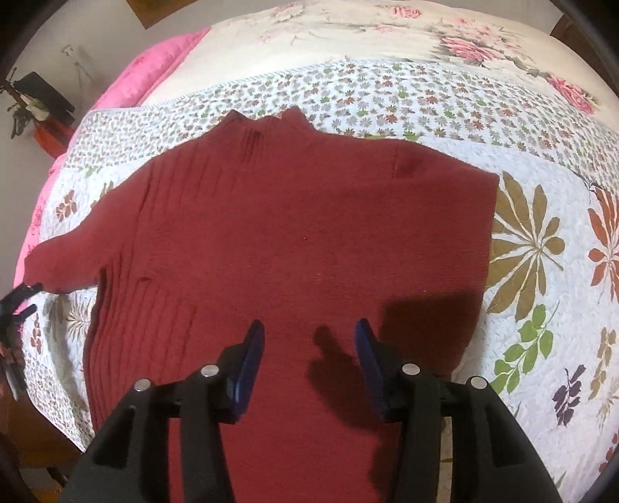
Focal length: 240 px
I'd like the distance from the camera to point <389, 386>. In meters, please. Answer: 0.072m, roughly.
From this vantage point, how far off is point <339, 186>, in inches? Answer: 8.0in or so.
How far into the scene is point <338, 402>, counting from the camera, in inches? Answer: It's about 6.2in away.
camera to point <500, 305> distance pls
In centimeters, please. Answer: The camera is 14.4cm from point <500, 305>.
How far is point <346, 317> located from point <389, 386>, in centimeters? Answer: Straight line: 10.6cm.
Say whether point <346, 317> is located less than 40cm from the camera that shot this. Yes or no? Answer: Yes
